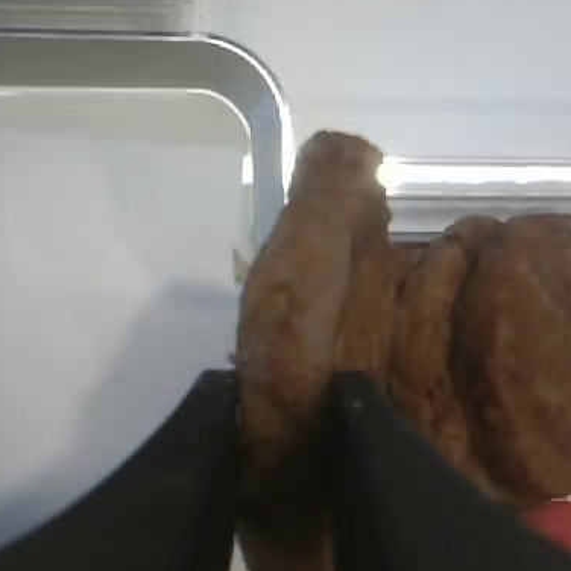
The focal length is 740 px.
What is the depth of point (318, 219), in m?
0.119
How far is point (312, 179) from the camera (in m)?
0.126
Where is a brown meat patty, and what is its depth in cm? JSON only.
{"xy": [555, 331], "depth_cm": 21.7}
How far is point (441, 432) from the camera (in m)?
0.206
